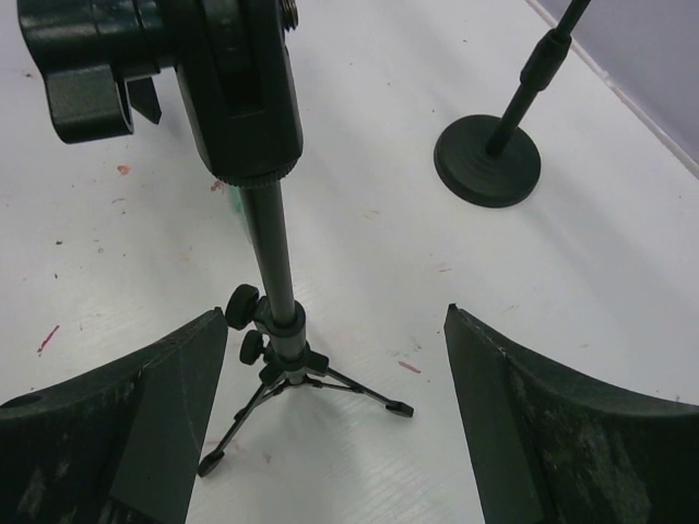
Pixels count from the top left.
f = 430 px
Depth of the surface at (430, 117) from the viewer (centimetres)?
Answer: I'd say 46.7cm.
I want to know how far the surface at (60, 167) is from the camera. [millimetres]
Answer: It's about 404mm away.
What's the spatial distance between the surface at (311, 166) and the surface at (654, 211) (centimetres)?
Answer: About 35.8cm, straight-line.
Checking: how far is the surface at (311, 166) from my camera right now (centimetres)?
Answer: Somewhere near 42.8cm.
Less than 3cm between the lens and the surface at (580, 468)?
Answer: No.
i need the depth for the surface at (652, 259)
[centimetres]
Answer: It's 41.6cm away.
